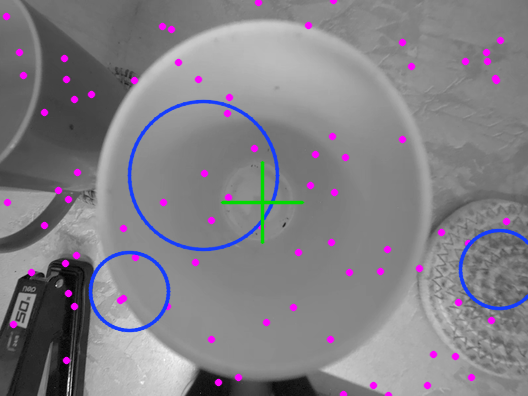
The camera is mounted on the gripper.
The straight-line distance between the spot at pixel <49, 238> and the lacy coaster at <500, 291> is 0.339 m.
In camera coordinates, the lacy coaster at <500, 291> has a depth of 0.152 m.
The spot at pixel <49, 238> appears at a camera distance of 0.183 m.
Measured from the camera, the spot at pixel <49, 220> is 0.141 m away.
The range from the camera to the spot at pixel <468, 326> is 0.153 m.
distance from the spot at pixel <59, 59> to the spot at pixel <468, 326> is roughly 0.266 m
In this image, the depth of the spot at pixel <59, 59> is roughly 0.092 m.
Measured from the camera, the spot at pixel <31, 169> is 0.097 m away.
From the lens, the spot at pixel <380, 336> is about 0.163 m away.
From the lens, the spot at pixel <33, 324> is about 0.140 m away.
